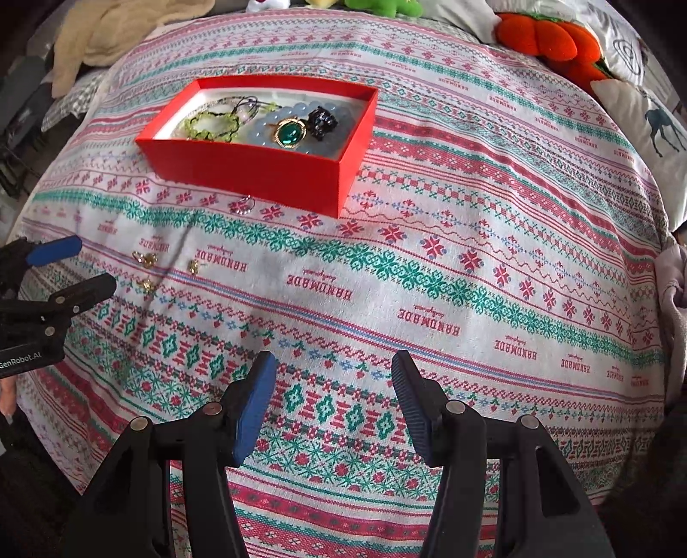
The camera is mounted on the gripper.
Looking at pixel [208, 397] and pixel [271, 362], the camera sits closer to pixel [271, 362].
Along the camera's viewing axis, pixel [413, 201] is 18.5 cm out.
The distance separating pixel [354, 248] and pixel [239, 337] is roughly 9.0 cm.
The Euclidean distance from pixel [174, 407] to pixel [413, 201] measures 21.9 cm.
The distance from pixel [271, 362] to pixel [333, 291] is 6.4 cm.
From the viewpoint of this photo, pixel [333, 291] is 15.8 cm away.
